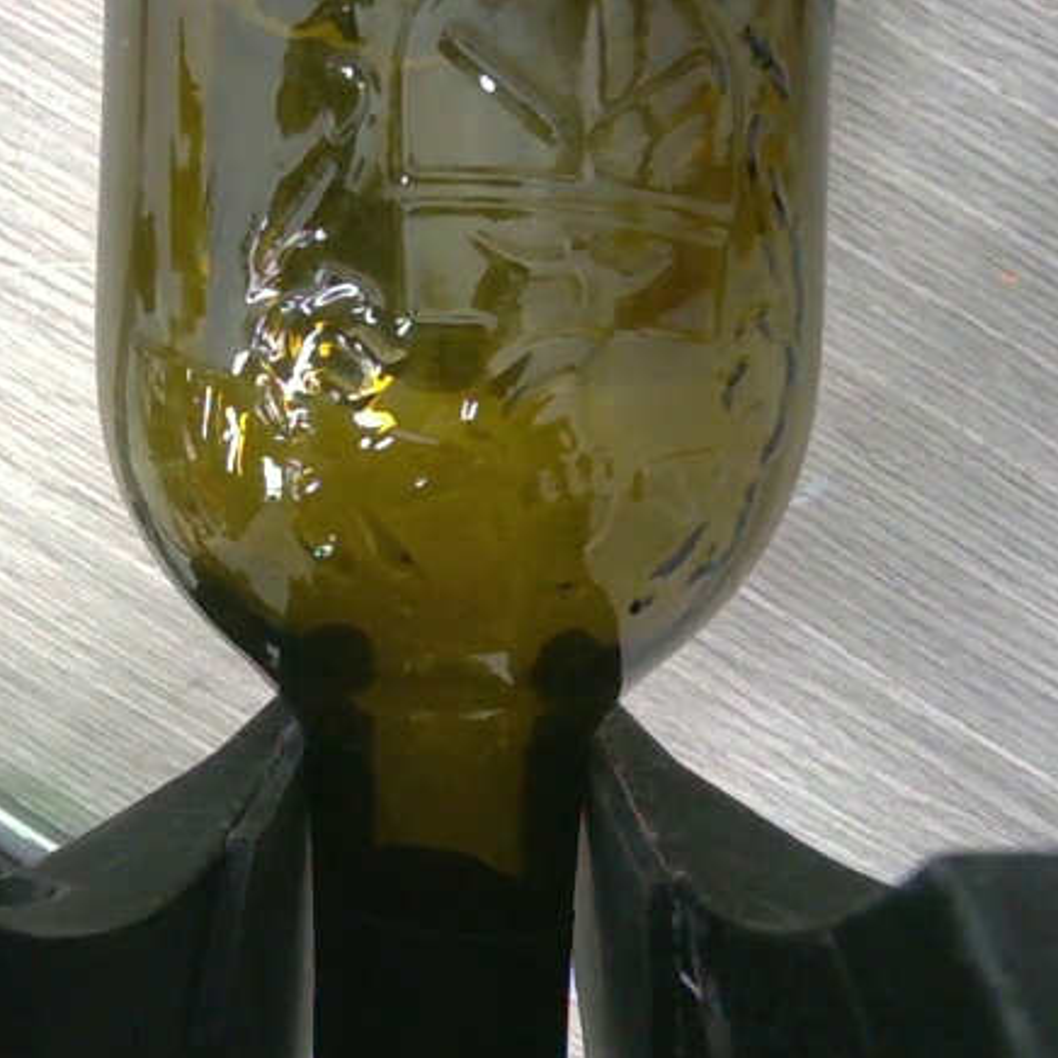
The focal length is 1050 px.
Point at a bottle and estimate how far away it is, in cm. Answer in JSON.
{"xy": [459, 183], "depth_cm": 9.4}
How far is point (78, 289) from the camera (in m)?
0.238
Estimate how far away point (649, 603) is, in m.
0.108
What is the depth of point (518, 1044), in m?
0.109
